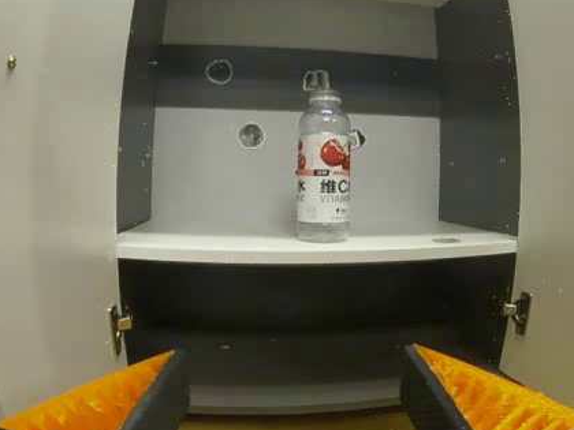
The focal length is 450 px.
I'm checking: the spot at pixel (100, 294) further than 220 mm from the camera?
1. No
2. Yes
2
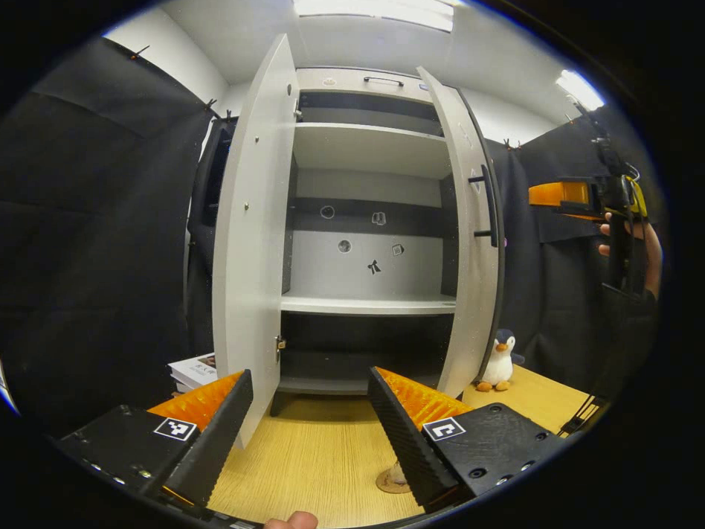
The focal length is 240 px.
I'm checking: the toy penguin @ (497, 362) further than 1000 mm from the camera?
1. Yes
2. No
2
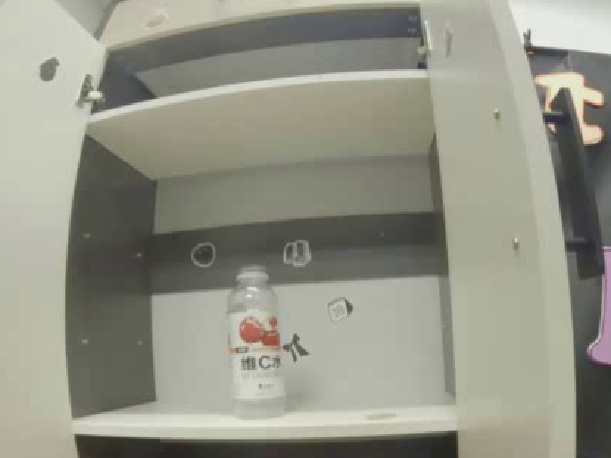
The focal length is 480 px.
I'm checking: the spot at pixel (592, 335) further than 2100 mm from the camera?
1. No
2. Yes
1
